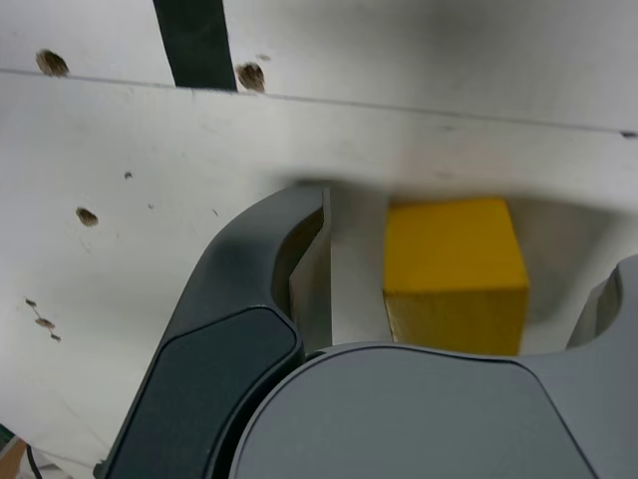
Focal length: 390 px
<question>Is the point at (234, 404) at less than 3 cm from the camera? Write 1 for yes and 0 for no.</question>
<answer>0</answer>
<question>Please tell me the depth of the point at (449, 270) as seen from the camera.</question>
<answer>Around 11.0 cm.</answer>
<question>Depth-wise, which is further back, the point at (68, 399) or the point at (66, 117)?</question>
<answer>That's the point at (68, 399).</answer>
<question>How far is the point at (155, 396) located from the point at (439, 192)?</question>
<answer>10.4 cm</answer>
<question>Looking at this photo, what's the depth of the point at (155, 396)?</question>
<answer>Roughly 6.3 cm from the viewpoint.</answer>
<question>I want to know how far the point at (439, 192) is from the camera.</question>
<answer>13.0 cm from the camera.</answer>
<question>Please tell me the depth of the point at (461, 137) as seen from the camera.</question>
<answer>Maybe 11.6 cm.</answer>
